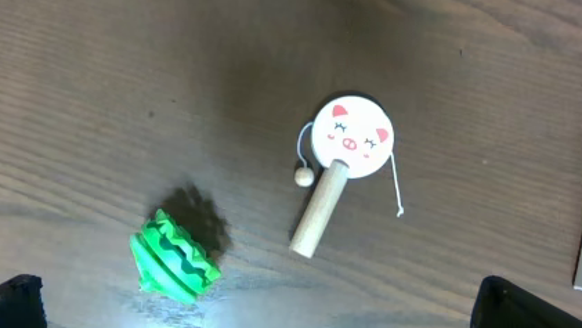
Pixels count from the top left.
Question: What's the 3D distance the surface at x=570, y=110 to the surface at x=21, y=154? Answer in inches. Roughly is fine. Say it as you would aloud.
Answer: fourteen inches

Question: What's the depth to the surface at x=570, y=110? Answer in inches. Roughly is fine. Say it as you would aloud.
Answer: twelve inches

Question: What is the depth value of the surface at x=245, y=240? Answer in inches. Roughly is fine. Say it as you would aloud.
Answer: eleven inches

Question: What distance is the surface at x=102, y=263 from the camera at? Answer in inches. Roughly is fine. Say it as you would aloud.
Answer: eleven inches

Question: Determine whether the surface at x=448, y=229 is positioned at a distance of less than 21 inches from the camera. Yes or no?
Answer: yes

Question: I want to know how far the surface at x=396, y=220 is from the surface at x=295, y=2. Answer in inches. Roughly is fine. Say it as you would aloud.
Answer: six inches

